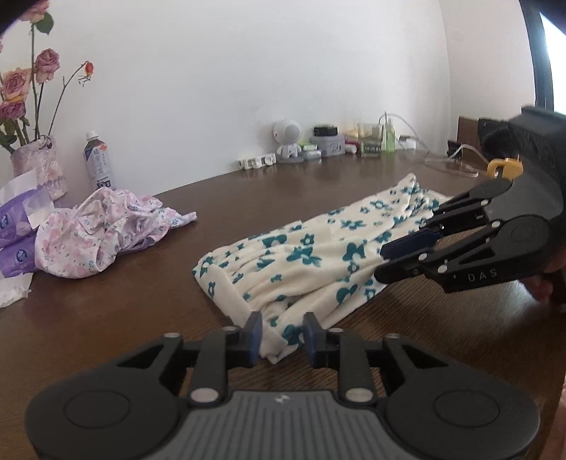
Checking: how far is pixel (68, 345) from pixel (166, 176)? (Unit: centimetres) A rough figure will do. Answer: 54 cm.
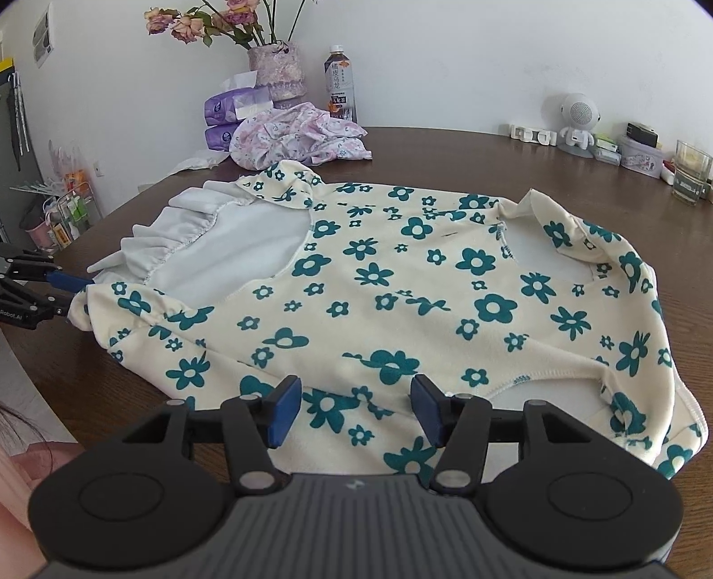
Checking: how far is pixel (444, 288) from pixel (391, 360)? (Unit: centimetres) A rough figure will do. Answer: 7 cm.
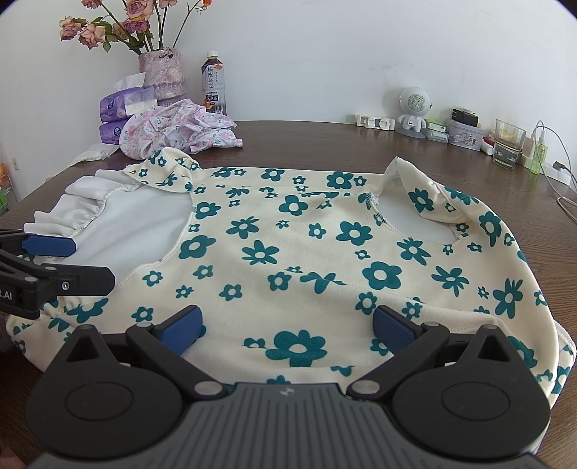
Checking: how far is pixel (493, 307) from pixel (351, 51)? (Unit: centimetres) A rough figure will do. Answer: 68 cm.
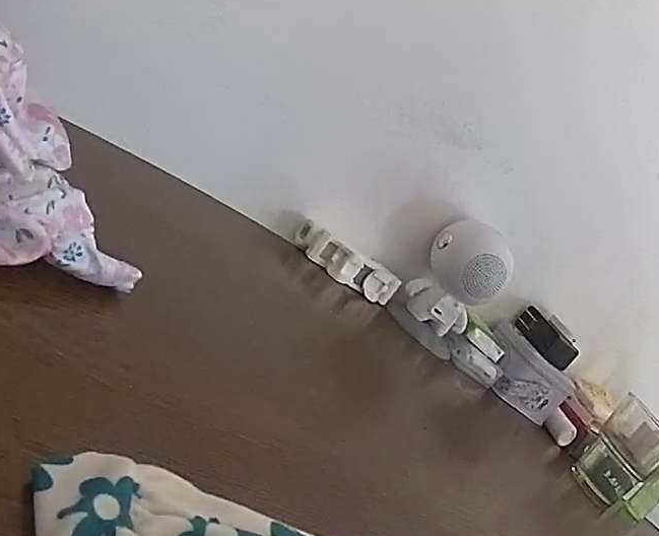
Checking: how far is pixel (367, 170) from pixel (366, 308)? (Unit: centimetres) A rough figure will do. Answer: 13 cm.
